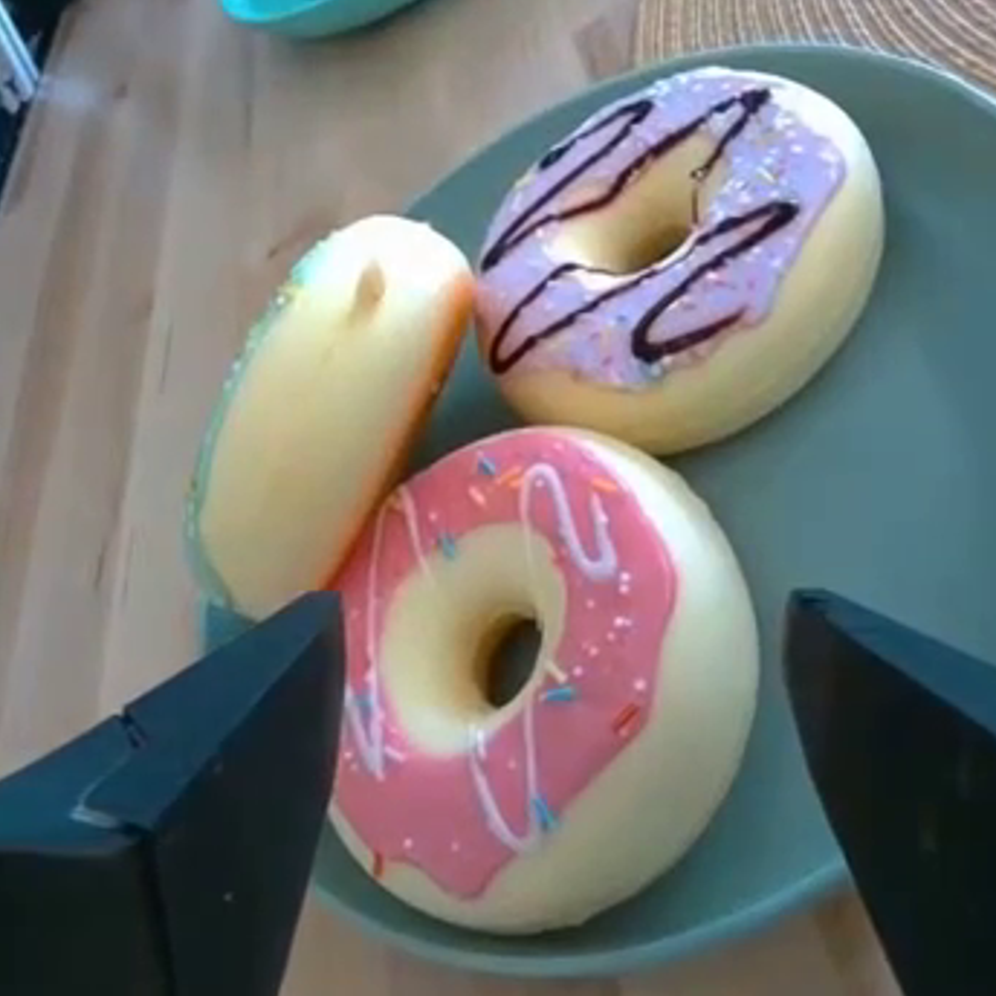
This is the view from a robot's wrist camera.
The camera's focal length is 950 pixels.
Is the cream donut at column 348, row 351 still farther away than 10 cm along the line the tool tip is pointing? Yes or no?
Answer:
No
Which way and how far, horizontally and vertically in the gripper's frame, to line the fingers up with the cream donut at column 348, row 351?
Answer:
Left 3.5 cm; up 2.1 cm
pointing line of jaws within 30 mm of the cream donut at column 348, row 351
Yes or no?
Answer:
No
